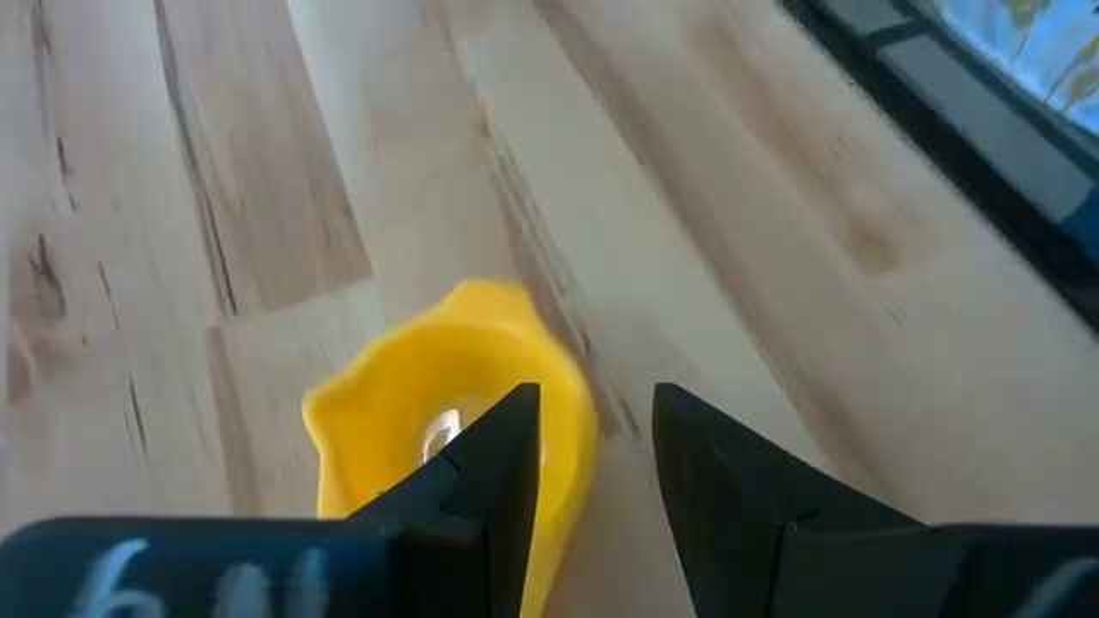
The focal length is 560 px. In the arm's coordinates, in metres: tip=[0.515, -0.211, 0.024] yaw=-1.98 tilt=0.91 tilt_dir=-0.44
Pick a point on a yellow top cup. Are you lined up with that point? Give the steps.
Yellow top cup: at (430, 376)
Spot straight below the gripper: (593, 446)
Offset right in the picture ≈ -0.038 m
Offset up in the picture ≈ 0.014 m
Picture right, in the arm's axes = (cos(yaw), sin(yaw)) = (cos(-1.98), sin(-1.98)) = (-0.398, -0.917)
Picture up, in the arm's axes = (-sin(yaw), cos(yaw)) = (0.917, -0.398)
Move = offset right × picture right + offset up × picture up = -0.038 × (-0.398, -0.917) + 0.014 × (0.917, -0.398) = (0.028, 0.029) m
New position = tip + move = (0.515, -0.211) + (0.028, 0.029) = (0.543, -0.182) m
Length of the move = √(0.028² + 0.029²) = 0.040 m
Lined up (within 0.02 m)? 0.040 ≥ 0.02, so no
